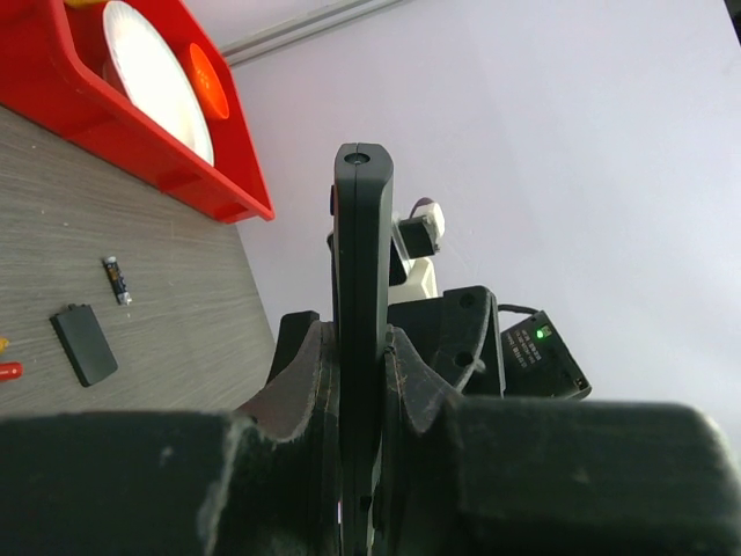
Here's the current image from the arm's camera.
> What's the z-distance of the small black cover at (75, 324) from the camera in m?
0.327
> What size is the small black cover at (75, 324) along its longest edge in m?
0.057
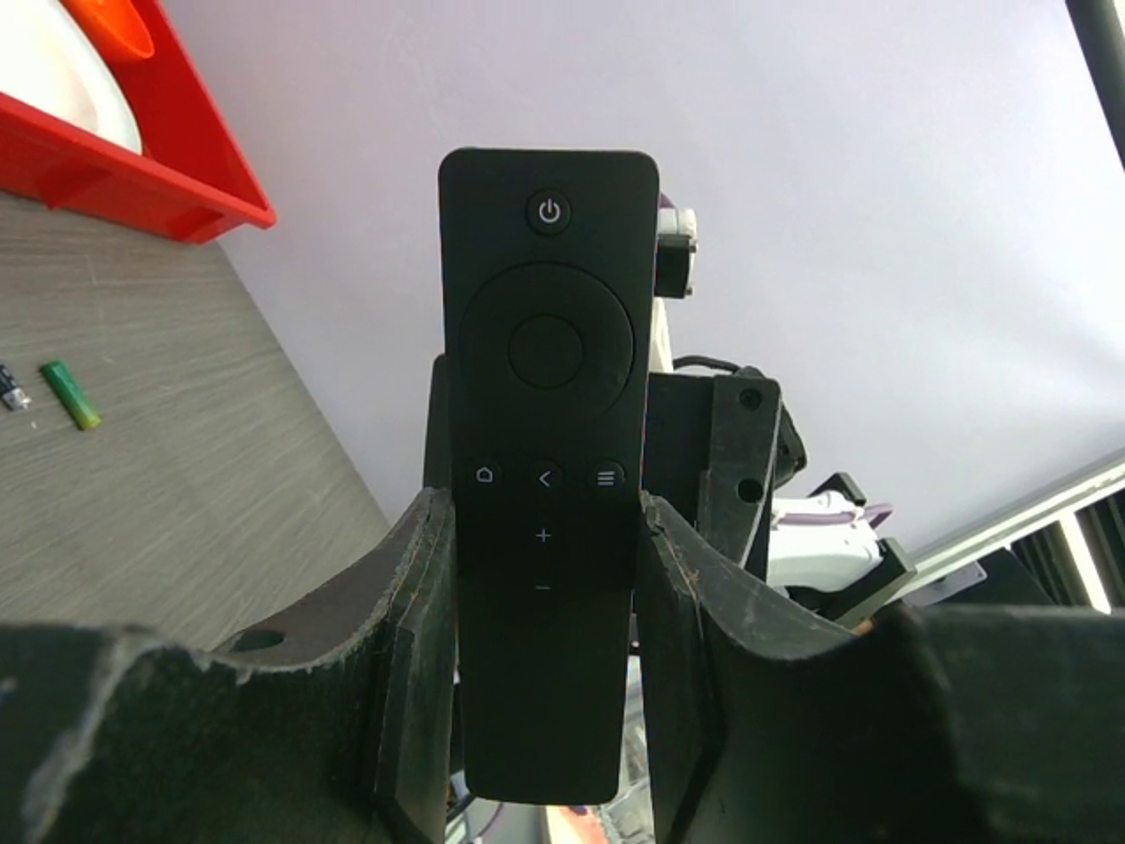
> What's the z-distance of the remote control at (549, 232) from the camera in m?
0.119
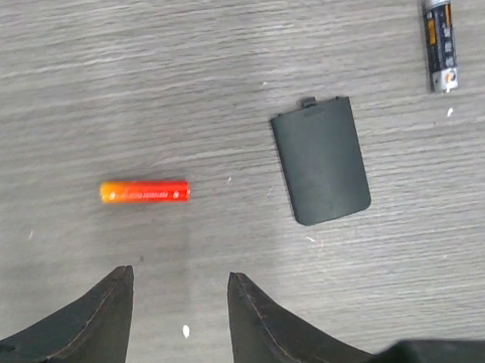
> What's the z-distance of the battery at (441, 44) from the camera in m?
0.180
